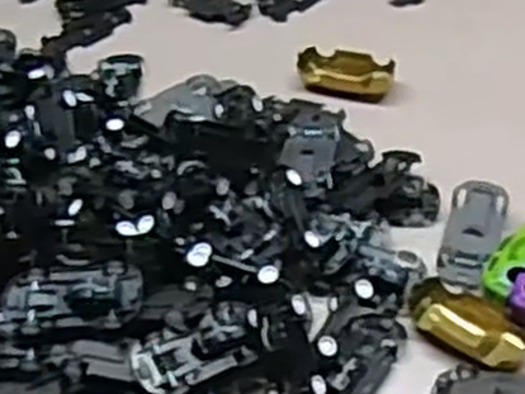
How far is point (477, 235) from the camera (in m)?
0.543
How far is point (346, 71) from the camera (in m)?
0.654
